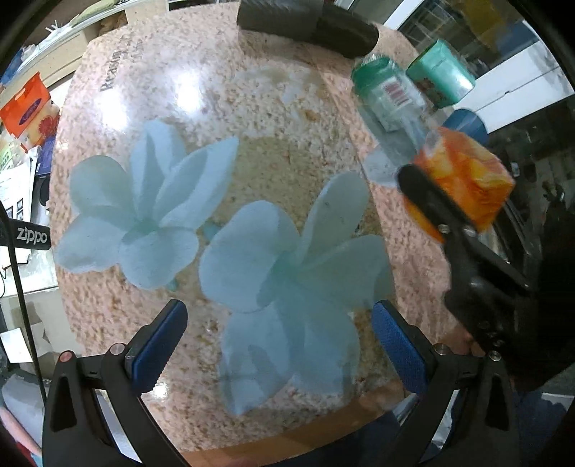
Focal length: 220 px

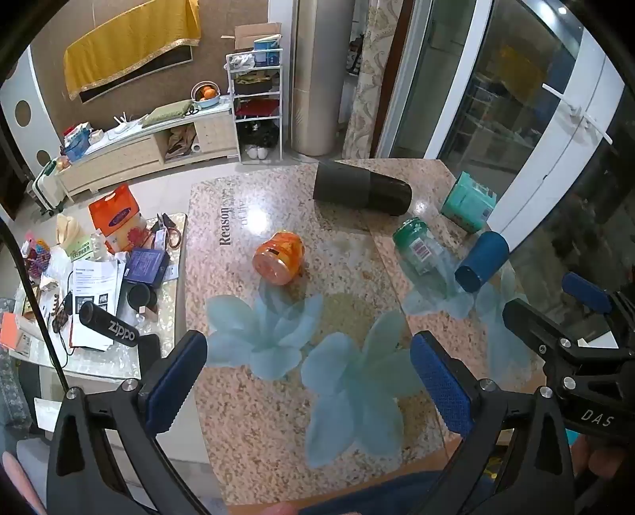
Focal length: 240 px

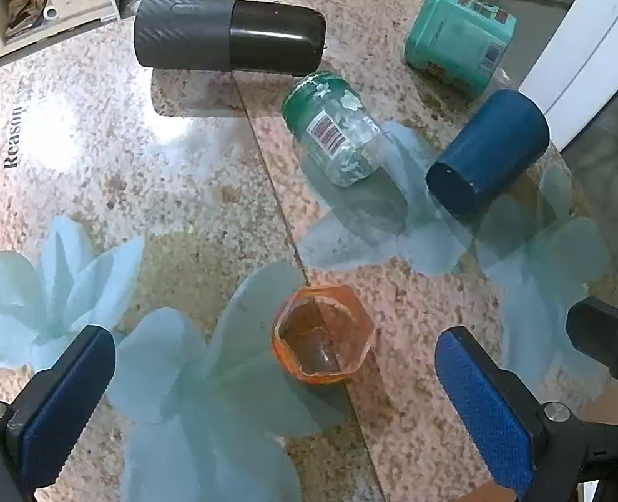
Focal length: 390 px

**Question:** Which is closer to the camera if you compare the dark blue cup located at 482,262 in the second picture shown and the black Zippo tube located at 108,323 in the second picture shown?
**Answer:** dark blue cup

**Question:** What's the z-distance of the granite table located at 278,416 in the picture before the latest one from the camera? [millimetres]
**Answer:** 272

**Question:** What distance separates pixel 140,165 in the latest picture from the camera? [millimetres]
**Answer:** 312

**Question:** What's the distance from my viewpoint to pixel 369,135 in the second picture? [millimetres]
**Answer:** 1467

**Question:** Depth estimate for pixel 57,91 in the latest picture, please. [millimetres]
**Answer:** 332

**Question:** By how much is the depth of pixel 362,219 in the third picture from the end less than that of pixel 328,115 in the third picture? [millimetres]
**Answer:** 72

